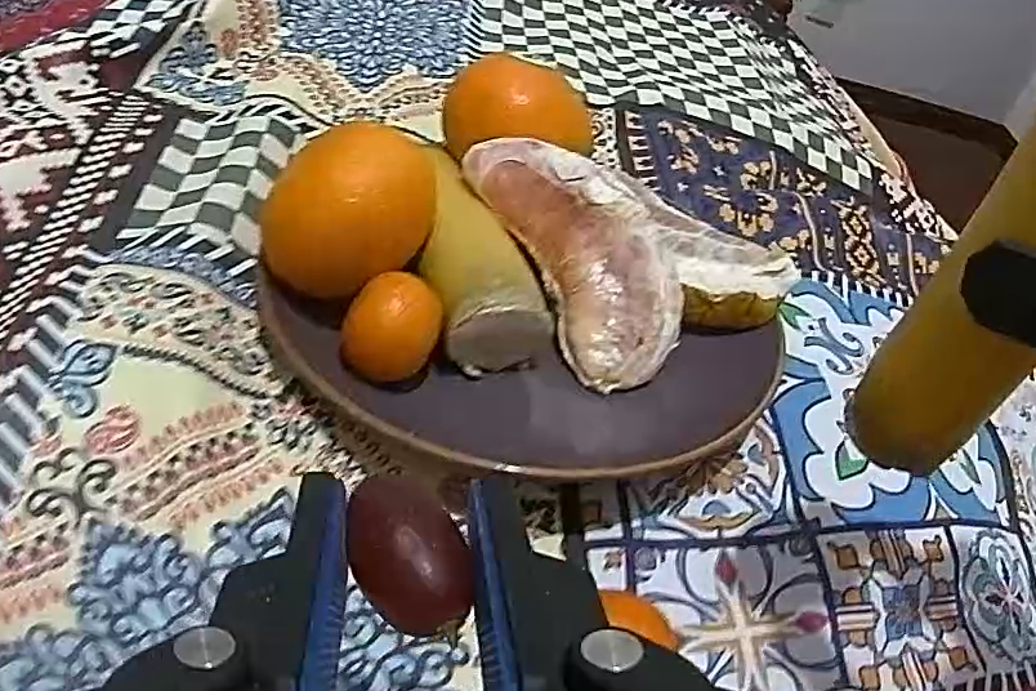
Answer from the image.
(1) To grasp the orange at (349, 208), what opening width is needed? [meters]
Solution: Something like 0.051 meters.
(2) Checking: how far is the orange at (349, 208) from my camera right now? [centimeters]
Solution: Around 24.8 centimeters.
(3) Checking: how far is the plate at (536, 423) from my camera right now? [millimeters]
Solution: Looks like 250 millimeters.
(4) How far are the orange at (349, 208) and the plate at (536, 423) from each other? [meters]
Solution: Around 0.091 meters.
